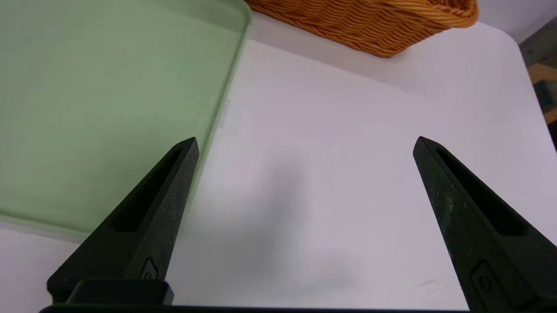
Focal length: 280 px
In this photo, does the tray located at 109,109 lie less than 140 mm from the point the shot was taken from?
no
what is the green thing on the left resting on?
It is resting on the white tabletop.
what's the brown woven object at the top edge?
It looks like a wicker basket.
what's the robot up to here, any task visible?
No clear task is visible; the gripper is open over a mostly bare white surface with nothing held.
